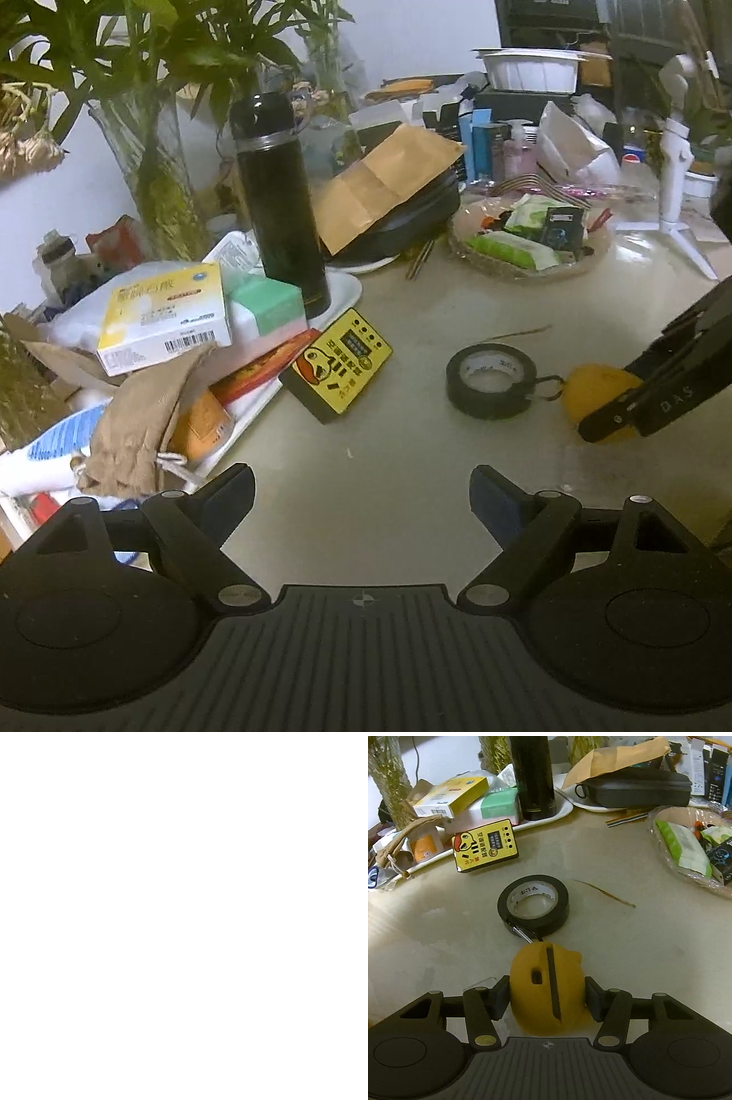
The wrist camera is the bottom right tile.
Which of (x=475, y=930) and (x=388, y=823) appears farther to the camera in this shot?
(x=388, y=823)

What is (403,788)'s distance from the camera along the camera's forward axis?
1.064ft

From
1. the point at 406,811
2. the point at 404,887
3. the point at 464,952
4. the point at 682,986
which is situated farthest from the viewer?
the point at 406,811

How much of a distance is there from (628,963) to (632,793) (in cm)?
28.0

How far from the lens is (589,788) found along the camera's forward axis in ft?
1.026

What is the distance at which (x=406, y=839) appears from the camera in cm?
26.0

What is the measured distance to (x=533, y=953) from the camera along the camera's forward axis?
0.128 m

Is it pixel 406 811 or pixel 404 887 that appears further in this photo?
pixel 406 811

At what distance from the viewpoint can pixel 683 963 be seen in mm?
163

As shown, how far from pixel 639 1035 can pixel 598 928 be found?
10.7 centimetres

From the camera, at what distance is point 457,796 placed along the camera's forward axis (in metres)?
0.268

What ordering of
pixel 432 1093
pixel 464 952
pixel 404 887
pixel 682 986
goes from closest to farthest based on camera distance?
pixel 432 1093 < pixel 682 986 < pixel 464 952 < pixel 404 887

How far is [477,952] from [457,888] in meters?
0.113

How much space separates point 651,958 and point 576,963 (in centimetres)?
8.6

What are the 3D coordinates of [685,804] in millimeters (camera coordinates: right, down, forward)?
(259, -222, 297)

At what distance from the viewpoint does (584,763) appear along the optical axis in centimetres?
28.8

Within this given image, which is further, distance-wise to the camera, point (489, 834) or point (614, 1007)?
point (489, 834)

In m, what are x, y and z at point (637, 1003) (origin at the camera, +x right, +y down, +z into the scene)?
(0.040, 0.038, 0.083)

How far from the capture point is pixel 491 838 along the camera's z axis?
0.258m

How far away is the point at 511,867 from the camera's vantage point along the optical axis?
0.275 meters

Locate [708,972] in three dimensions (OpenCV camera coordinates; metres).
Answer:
(0.151, 0.049, 0.153)

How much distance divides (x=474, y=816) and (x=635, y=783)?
0.895 ft

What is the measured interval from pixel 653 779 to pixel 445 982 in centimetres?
42.1
